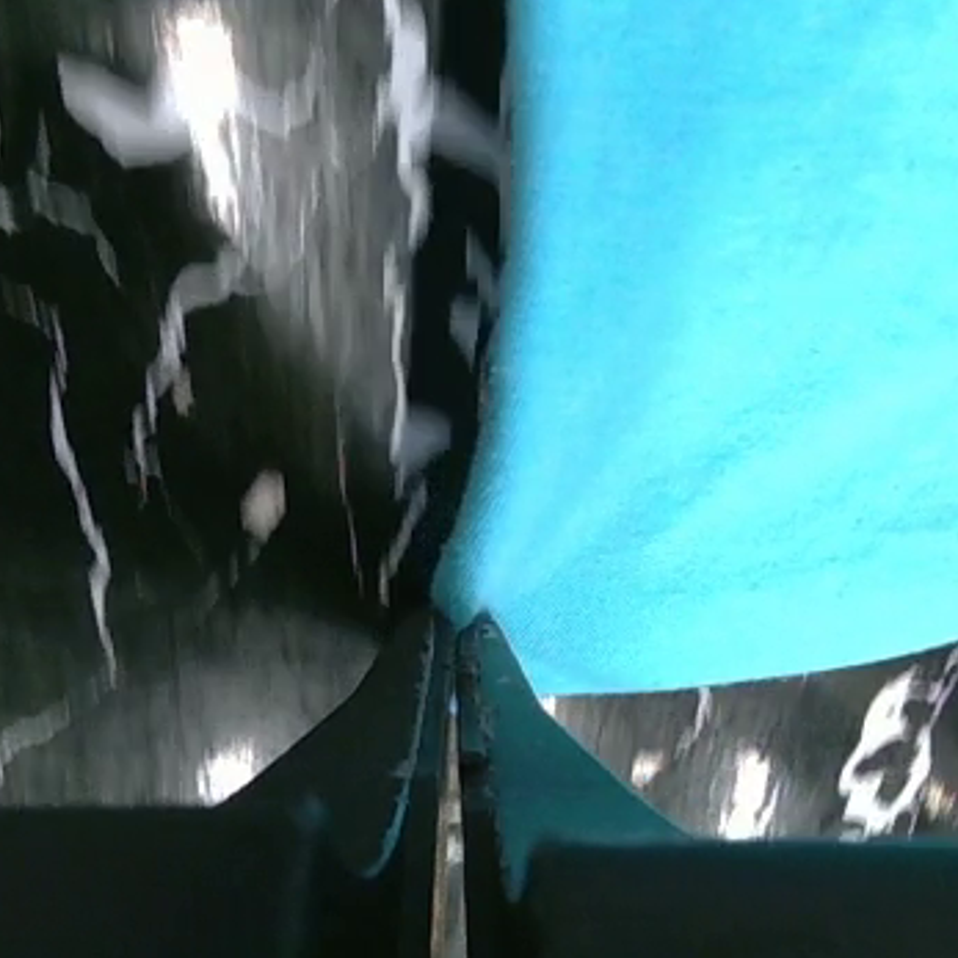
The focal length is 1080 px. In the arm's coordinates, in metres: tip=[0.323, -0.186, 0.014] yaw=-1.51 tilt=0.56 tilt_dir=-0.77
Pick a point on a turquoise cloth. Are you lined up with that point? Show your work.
Turquoise cloth: pixel (923, 327)
Going straight down, the gripper lands at: (452, 637)
Error right in the picture ≈ 0.069 m
Error up in the picture ≈ 0.038 m
Picture right, in the arm's axes = (cos(yaw), sin(yaw)) = (cos(-1.51), sin(-1.51)) = (0.061, -0.998)
Picture up, in the arm's axes = (-sin(yaw), cos(yaw)) = (0.998, 0.061)
Move = error right × picture right + error up × picture up = 0.069 × (0.061, -0.998) + 0.038 × (0.998, 0.061) = (0.042, -0.067) m
Target = tip + move = (0.323, -0.186) + (0.042, -0.067) = (0.365, -0.253) m
Length of the move = √(0.042² + (-0.067)²) = 0.079 m
Lined up (within 0.02 m)? 0.079 ≥ 0.02, so no
